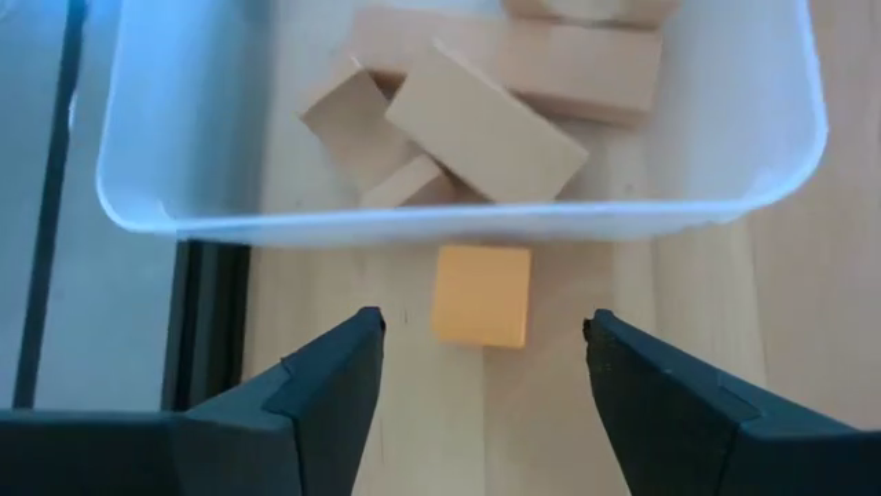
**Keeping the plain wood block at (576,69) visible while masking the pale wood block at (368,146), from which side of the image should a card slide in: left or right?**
left

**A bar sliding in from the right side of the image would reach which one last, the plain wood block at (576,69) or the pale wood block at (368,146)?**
the pale wood block

